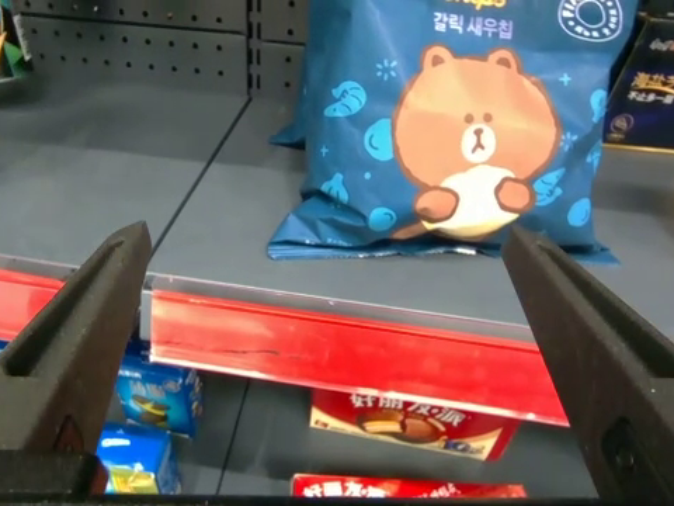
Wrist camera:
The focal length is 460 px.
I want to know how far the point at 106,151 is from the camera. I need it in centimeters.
Roughly 32.0 centimeters.
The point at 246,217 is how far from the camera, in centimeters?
That's 27.3 centimeters.
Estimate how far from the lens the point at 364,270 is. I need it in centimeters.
Its depth is about 24.5 centimeters.
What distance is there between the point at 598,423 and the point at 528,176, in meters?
Somewhere around 0.163 meters.
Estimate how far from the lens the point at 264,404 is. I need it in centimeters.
Looks like 58.2 centimeters.
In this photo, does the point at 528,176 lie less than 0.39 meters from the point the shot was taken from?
Yes
